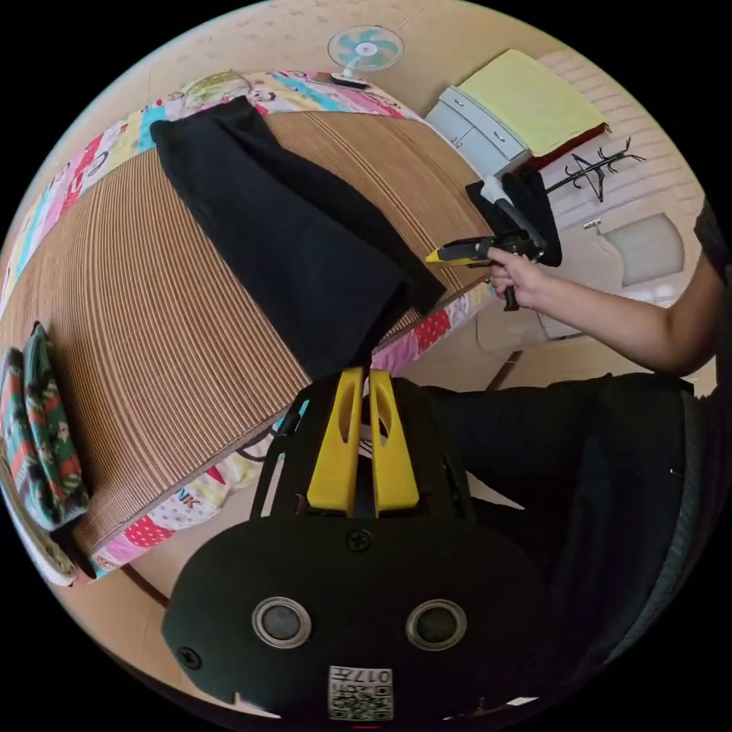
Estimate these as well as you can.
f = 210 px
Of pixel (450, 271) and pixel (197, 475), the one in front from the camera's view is pixel (197, 475).
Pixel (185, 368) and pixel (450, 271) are 68.0cm apart.
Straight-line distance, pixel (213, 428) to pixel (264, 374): 13.0cm.
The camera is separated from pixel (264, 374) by 34.2cm.
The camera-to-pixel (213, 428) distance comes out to 29.5cm.
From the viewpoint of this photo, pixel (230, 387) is 31.3cm away.
